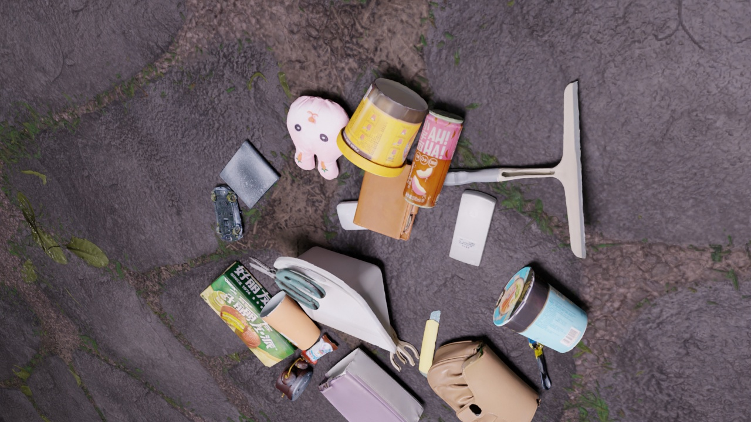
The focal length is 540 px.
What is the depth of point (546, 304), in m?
0.828
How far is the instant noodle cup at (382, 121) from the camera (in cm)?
83.2
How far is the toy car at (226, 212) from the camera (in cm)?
112.6
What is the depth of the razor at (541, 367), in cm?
97.3
